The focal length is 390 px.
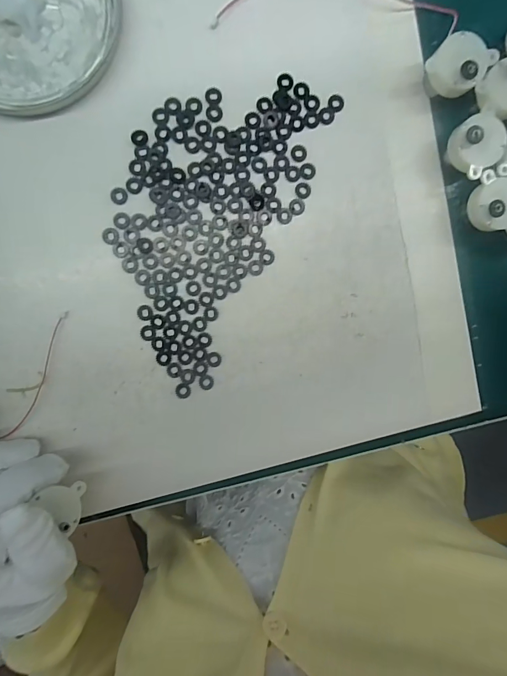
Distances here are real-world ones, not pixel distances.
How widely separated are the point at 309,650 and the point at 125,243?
0.25 meters

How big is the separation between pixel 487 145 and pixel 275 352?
0.611ft

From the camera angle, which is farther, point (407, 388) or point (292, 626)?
point (407, 388)

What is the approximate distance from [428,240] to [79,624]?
1.220ft

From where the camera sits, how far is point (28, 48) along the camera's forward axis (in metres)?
0.24

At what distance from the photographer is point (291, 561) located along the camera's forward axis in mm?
239

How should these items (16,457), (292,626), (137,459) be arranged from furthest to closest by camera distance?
(137,459)
(16,457)
(292,626)

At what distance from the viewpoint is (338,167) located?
0.26m

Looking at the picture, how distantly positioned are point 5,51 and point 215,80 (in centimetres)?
12.7

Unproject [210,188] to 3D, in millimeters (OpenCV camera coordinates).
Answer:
(-28, -98, 253)

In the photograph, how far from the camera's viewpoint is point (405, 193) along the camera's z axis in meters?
0.27

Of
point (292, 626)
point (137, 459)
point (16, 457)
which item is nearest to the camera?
point (292, 626)

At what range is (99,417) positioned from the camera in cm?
26.2

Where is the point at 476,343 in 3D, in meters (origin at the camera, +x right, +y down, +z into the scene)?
(0.164, 0.004, 0.283)

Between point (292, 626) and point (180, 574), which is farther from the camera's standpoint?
point (180, 574)

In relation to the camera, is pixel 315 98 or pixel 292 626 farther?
pixel 315 98

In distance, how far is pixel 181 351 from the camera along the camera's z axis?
10.41 inches

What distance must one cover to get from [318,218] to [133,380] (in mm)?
166

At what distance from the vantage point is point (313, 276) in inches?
10.46

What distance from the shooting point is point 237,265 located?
261 mm

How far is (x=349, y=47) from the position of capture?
25.0cm

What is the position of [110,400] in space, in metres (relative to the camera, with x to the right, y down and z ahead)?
(-0.097, 0.042, 0.263)
